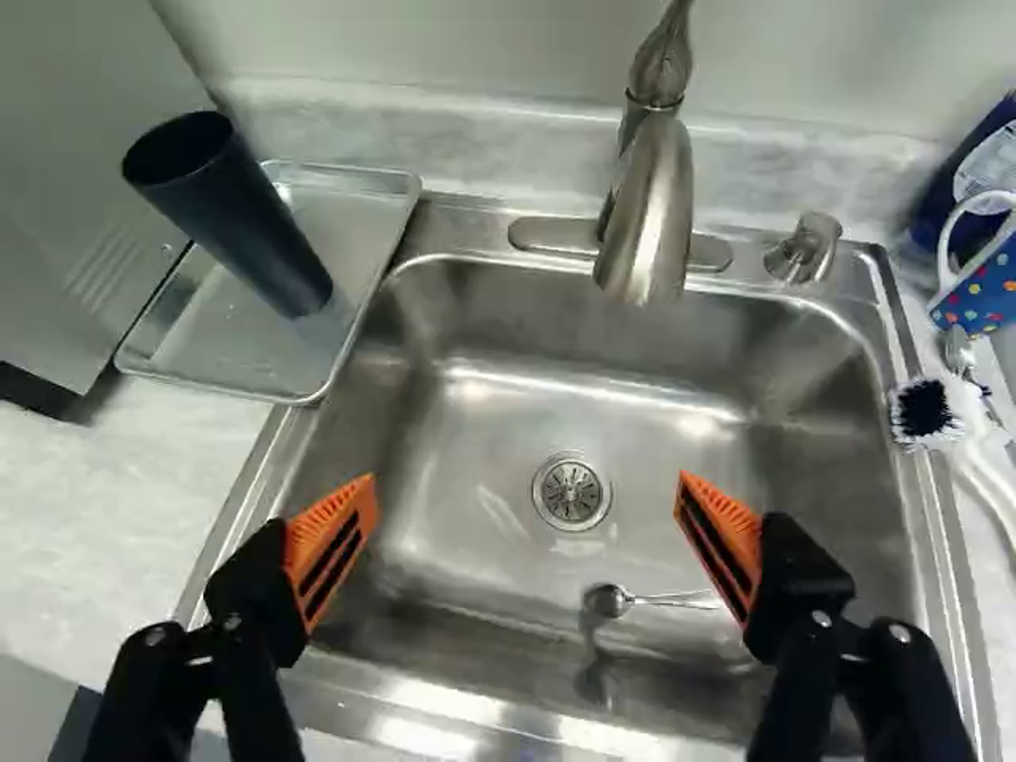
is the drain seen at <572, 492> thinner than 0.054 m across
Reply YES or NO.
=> NO
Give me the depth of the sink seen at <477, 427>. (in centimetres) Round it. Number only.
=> 58
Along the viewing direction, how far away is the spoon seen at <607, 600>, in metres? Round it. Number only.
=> 0.49
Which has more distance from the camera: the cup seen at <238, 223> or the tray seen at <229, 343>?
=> tray
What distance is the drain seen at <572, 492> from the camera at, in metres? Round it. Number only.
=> 0.55
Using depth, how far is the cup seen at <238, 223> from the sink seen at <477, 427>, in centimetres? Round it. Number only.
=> 37
